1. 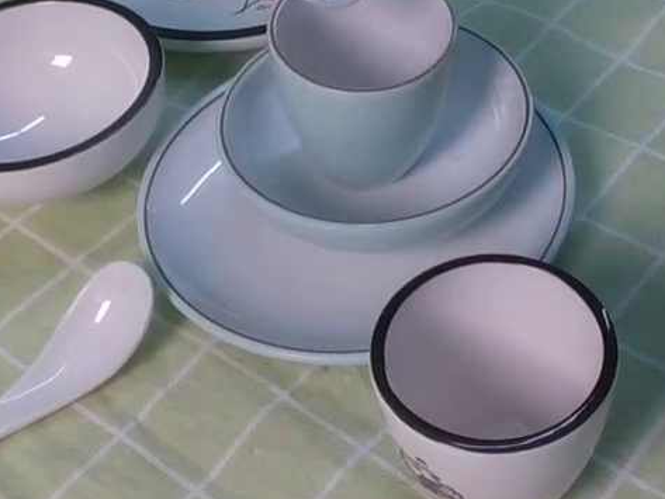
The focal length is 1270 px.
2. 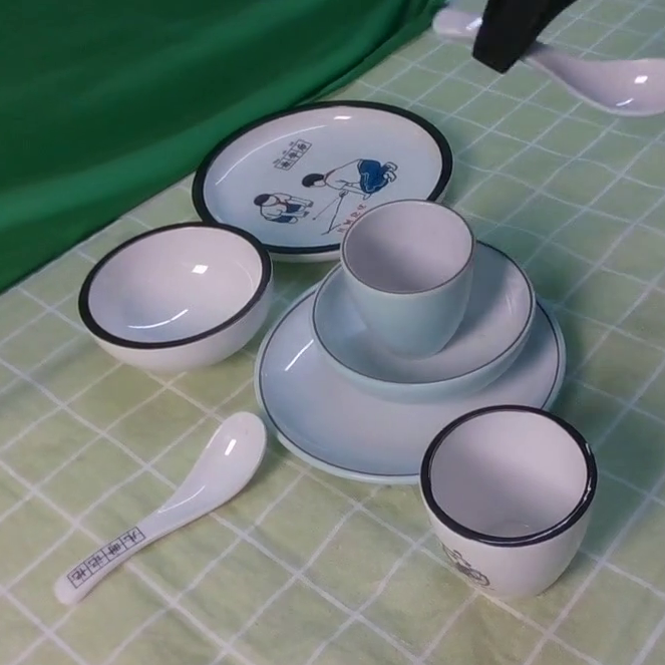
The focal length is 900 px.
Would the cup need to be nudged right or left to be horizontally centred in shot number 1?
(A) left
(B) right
A
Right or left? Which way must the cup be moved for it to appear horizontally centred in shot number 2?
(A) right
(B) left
B
